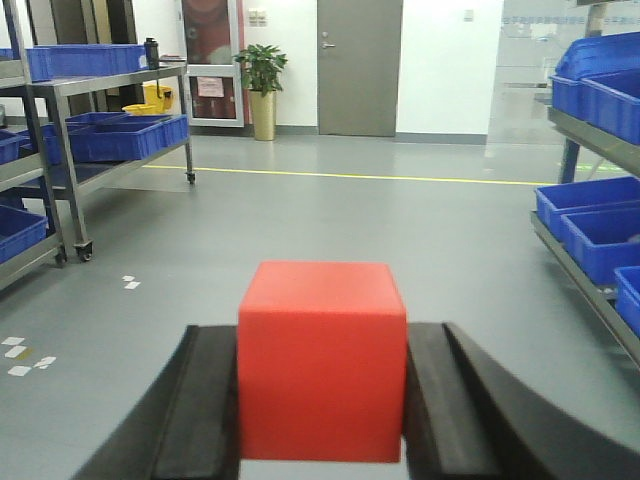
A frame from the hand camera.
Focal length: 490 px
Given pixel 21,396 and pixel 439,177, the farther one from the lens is pixel 439,177.
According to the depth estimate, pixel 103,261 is 2.5 m from the camera.
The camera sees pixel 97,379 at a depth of 1.6 m.
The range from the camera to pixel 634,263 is 1.7 m.
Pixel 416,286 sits 2.2 m from the camera.
